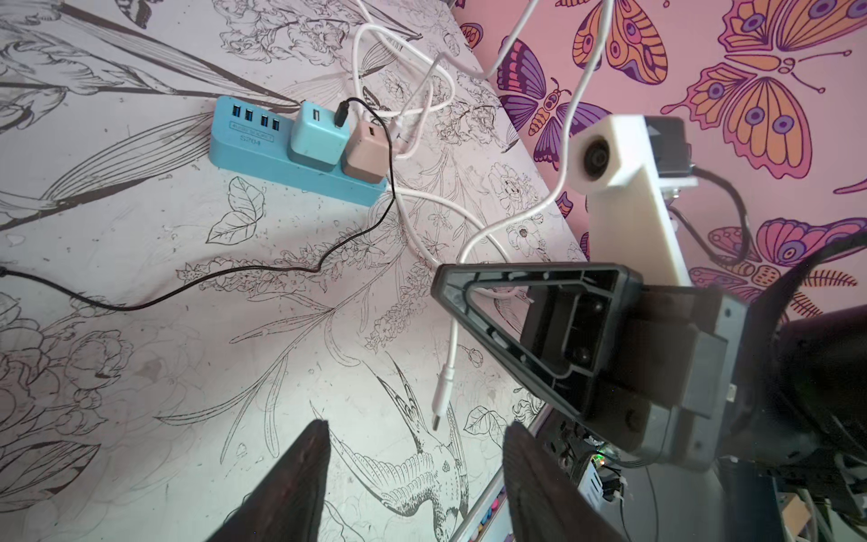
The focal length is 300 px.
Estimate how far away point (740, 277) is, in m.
0.500
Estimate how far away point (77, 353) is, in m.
0.178
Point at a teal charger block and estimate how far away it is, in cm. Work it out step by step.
Position in the image: (317, 142)
Endpoints: (308, 162), (329, 110)
Span in pixels = √((329 − 308)² + (162 − 110)²) = 56 px
Real span ≈ 4.5 cm
Depth = focal length × real span / span in pixels = 300 × 4.5 / 56 = 24.1 cm
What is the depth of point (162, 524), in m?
0.174
